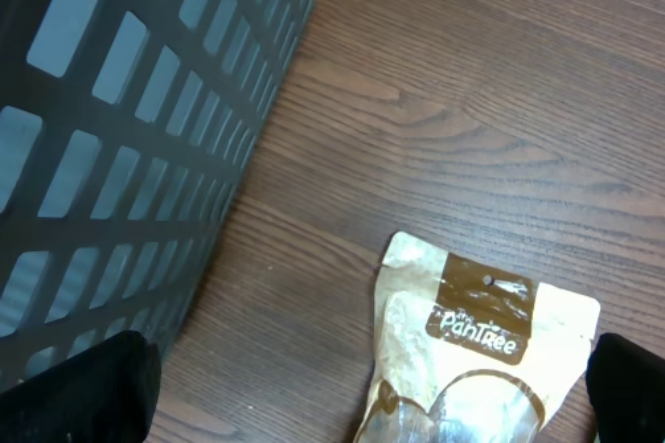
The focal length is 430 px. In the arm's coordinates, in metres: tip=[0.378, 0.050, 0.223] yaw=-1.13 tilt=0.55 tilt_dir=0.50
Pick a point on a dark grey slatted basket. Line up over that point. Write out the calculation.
Dark grey slatted basket: at (111, 65)
Where the gripper would land: (368, 280)
Offset right in the image ≈ -0.072 m
Offset up in the image ≈ 0.076 m
Image right, in the arm's axes = (cos(yaw), sin(yaw)) = (cos(-1.13), sin(-1.13)) = (0.427, -0.904)
Image up, in the arm's axes = (-sin(yaw), cos(yaw)) = (0.904, 0.427)
Move = offset right × image right + offset up × image up = -0.072 × (0.427, -0.904) + 0.076 × (0.904, 0.427) = (0.038, 0.098) m
Goal = tip + move = (0.378, 0.050) + (0.038, 0.098) = (0.416, 0.148) m
Length of the move = √(0.038² + 0.098²) = 0.105 m
Already lined up (within 0.02 m)? 0.105 ≥ 0.02, so no
